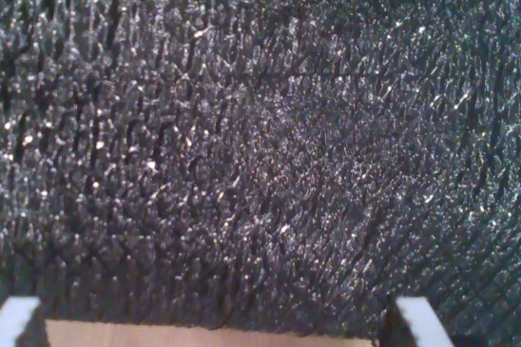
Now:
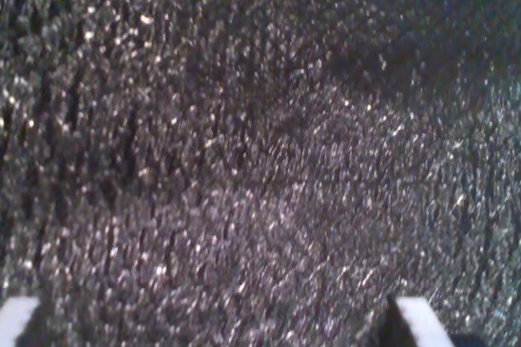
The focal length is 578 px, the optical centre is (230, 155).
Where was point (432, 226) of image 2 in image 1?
[436, 121]
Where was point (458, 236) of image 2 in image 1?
[464, 131]
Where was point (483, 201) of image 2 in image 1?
[492, 95]
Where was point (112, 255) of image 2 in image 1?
[99, 148]
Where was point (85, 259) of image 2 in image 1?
[70, 151]
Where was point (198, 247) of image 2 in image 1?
[189, 141]
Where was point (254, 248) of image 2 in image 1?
[248, 143]
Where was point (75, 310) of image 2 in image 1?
[62, 203]
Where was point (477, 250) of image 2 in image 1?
[483, 146]
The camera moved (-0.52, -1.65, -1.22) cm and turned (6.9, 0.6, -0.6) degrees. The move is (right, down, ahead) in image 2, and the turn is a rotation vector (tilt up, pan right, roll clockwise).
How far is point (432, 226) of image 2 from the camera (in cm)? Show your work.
Same point in image 1: (436, 121)
Lens distortion: small
With the camera's turn undone = (436, 121) rotated by (-6.9, -0.6, 0.6) degrees = (429, 193)
Disparity in y = 193 - 226 = -33 px
Pixels from centre = 193 - 155 = 38 px
Depth = (focal length * move down - pixels from centre * move ahead) / disparity = (578 * (-1.65) - 38 * (-1.22)) / (-33) = (-953.7 - (-46.36)) / (-33) = -907.34 / (-33) = 27.5 cm
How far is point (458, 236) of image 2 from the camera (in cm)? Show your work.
Same point in image 1: (464, 131)
Lens distortion: small
With the camera's turn undone = (464, 131) rotated by (-6.9, -0.6, 0.6) degrees = (457, 203)
Disparity in y = 203 - 236 = -33 px
Pixels from centre = 203 - 155 = 48 px
Depth = (focal length * move down - pixels from centre * move ahead) / disparity = (578 * (-1.65) - 48 * (-1.22)) / (-33) = (-953.7 - (-58.56)) / (-33) = -895.14 / (-33) = 27.1 cm
